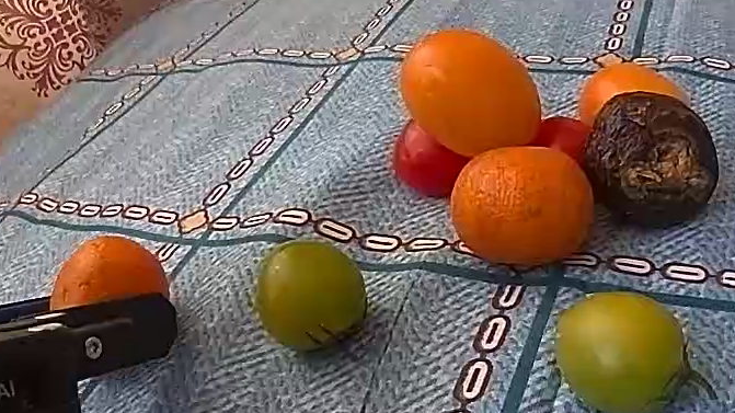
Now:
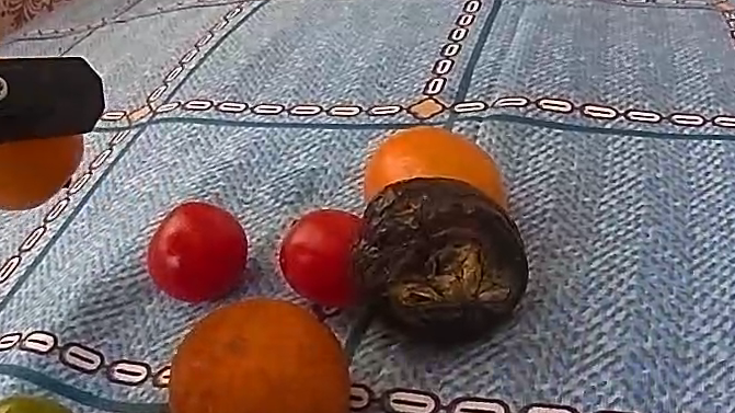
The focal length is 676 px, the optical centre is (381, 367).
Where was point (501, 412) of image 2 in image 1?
[702, 274]
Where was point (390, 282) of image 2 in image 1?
[622, 165]
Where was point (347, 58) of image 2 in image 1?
[533, 18]
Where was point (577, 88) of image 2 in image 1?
[732, 51]
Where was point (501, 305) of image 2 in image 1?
[700, 194]
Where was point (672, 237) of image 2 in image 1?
out of view
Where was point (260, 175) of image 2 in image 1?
hidden
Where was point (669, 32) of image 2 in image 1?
out of view
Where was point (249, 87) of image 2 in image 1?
hidden
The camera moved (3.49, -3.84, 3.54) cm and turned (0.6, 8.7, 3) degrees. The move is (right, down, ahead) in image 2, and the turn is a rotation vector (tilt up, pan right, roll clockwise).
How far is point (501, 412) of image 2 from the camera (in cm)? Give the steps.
Match in image 1: (702, 274)
Lens distortion: too large to triangulate
Depth by eye ≈ 15.0 cm
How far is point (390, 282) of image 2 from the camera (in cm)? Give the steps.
Match in image 1: (622, 165)
Lens distortion: too large to triangulate
Depth by eye ≈ 14.8 cm
